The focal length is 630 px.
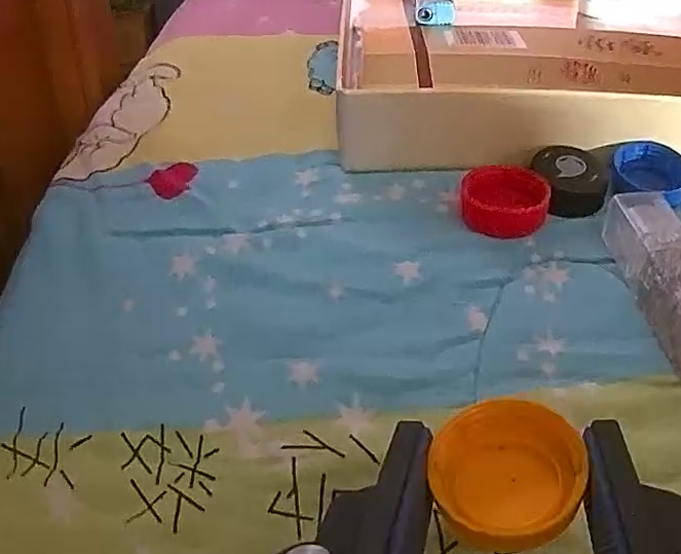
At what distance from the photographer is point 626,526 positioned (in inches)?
3.15

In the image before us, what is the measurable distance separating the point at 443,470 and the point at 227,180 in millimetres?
154

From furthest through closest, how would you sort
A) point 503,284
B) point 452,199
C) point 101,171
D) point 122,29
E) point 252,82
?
point 122,29, point 252,82, point 101,171, point 452,199, point 503,284

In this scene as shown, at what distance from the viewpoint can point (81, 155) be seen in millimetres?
250

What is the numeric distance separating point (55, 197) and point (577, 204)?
0.650 feet

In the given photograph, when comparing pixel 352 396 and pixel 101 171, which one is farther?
pixel 101 171

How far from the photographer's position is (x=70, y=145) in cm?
27.1

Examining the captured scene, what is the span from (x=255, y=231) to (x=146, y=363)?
61 millimetres

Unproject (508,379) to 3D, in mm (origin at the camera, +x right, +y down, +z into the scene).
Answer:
(44, 27, 160)

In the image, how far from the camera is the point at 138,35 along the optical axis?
1760mm

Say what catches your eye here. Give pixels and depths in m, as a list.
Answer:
- yellow-orange cap [507, 472]: 0.110 m
- quilt [230, 278]: 0.193 m

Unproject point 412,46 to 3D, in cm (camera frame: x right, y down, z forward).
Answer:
(3.2, -11.5, 30.1)

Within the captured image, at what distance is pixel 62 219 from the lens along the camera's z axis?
22.1 centimetres

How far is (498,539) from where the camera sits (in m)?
0.10

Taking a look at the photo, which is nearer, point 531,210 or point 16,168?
point 531,210

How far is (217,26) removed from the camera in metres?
0.36

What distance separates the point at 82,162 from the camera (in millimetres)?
247

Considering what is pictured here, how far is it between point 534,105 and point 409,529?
169 millimetres
